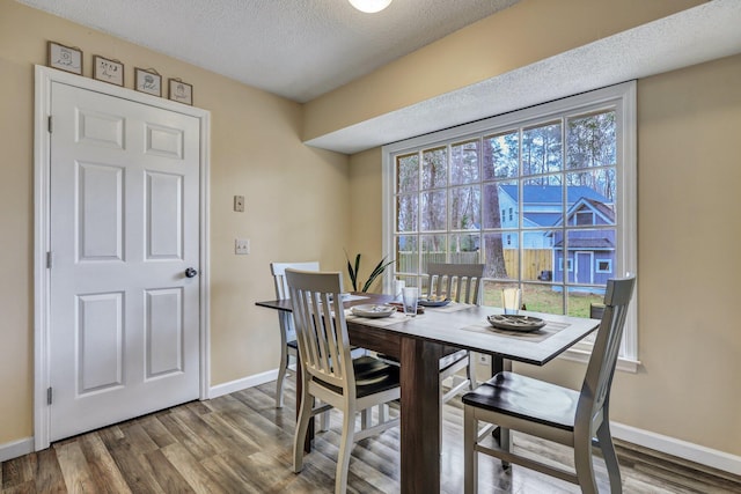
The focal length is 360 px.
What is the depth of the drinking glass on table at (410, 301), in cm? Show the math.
Opposite edges: (411, 286), (411, 316)
Actual size ≈ 14.5 cm
Size in pixels = 316 − 286 = 30 px
Depth = focal length × actual size / size in pixels = 360 × 14.5 / 30 = 174.0 cm
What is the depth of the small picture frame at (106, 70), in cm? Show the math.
Opposite edges: (92, 66), (124, 75)
Actual size ≈ 20.3 cm
Size in pixels = √((124 − 92)² + (75 − 66)²) = 33 px
Depth = focal length × actual size / size in pixels = 360 × 20.3 / 33 = 221.5 cm
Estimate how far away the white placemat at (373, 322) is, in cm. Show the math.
Opposite edges: (345, 316), (409, 319)
Actual size ≈ 30.1 cm
Size in pixels = √((409 − 345)² + (319 − 316)²) = 64 px
Depth = focal length × actual size / size in pixels = 360 × 30.1 / 64 = 169.3 cm
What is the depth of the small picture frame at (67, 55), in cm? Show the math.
Opposite edges: (47, 53), (83, 63)
Actual size ≈ 21.3 cm
Size in pixels = √((83 − 47)² + (63 − 53)²) = 37 px
Depth = focal length × actual size / size in pixels = 360 × 21.3 / 37 = 207.2 cm
